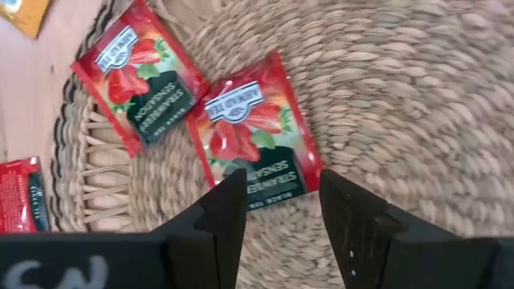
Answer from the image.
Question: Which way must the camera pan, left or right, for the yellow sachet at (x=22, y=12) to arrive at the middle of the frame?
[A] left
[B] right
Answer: A

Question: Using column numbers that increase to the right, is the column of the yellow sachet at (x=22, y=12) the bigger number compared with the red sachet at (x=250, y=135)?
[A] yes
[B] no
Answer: B

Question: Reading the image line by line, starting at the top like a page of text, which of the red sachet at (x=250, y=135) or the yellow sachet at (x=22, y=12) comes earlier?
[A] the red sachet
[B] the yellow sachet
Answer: B

